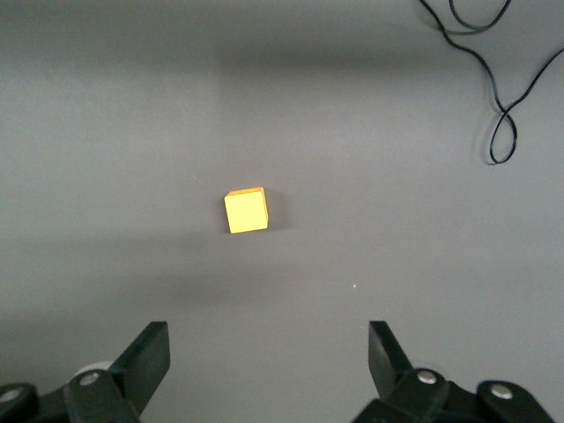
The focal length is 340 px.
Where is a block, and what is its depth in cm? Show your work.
Position in the image: (245, 204)
Endpoints: (226, 213), (266, 207)
Apparent size = sqrt((266 - 226)^2 + (213 - 207)^2) = 40 px
Physical size: about 5.3 cm
Depth = focal length * physical size / apparent size = 340 * 5.3 / 40 = 45.0 cm
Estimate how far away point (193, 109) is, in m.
0.469
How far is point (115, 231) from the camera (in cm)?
49.8
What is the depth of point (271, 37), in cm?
45.6
